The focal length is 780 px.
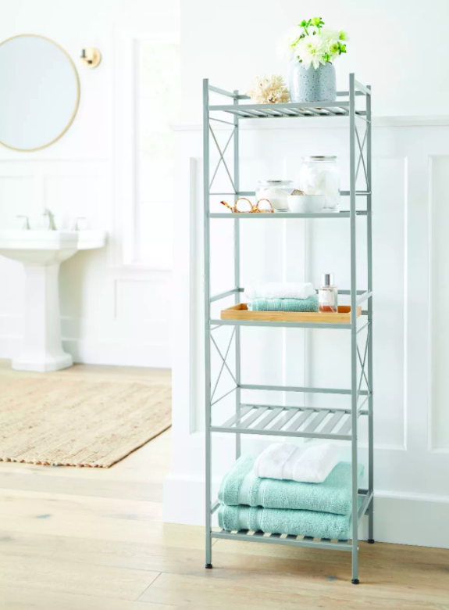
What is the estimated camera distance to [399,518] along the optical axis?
239 cm

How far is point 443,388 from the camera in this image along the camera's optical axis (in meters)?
2.36

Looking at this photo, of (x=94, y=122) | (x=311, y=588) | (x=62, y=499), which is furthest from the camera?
(x=94, y=122)

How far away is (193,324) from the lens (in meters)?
2.54

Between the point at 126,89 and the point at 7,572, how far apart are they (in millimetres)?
3554

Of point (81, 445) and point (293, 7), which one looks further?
point (81, 445)

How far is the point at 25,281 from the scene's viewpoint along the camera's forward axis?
16.3 ft

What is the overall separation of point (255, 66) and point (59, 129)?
293 centimetres

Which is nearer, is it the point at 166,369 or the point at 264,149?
the point at 264,149

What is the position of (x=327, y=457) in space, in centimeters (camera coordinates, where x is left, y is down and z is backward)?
(-30, 44, -224)

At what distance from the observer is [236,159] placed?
7.99 ft

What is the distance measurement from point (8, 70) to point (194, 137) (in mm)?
3156

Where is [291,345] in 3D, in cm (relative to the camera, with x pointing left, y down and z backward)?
(-21, 13, -247)

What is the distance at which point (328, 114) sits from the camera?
2234mm

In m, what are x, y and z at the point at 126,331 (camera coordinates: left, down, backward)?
(0.65, 0.18, -5.15)

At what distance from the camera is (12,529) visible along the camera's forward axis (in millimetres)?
2496

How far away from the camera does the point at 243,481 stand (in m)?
2.22

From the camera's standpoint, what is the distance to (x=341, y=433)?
7.06 feet

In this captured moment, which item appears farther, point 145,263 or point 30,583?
point 145,263

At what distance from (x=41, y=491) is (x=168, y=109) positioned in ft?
9.78

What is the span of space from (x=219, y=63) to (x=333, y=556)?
1.54 m

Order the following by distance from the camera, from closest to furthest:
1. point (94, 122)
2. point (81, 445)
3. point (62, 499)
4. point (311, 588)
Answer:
point (311, 588) < point (62, 499) < point (81, 445) < point (94, 122)

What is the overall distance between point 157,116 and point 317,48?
3145 millimetres
